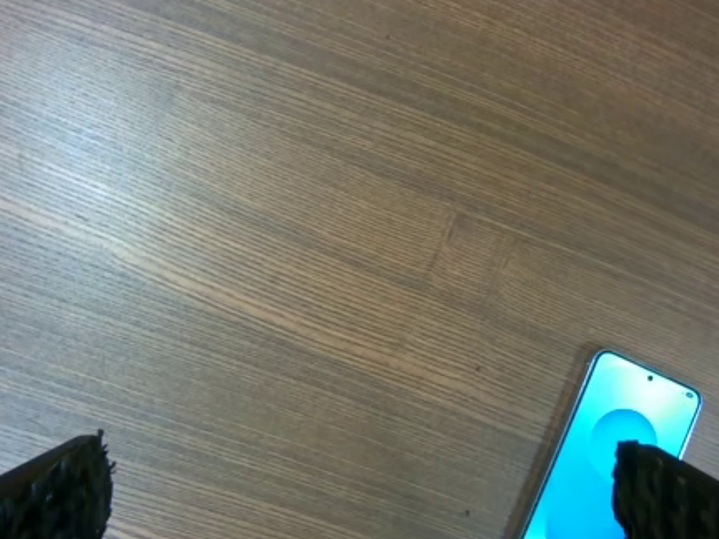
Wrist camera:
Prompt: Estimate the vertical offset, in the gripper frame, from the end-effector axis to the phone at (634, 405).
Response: Down by 12.6 centimeters.

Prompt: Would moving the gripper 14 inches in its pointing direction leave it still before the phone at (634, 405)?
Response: No.

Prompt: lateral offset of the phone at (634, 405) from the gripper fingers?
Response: Right by 15.0 centimeters.

